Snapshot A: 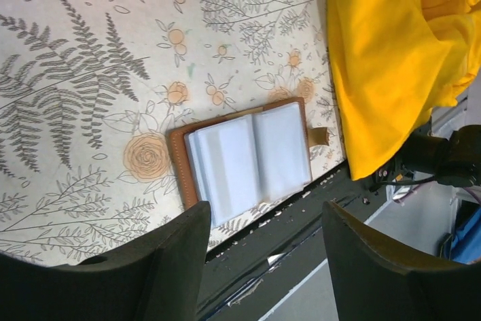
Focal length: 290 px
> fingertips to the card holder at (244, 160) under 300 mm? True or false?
true
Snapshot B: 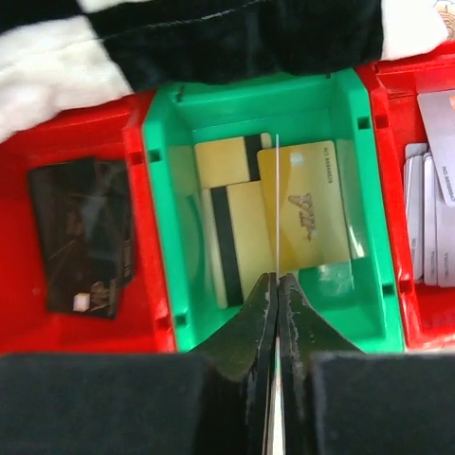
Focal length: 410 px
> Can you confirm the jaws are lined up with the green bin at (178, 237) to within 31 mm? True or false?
false
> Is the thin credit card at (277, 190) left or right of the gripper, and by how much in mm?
left by 2 mm
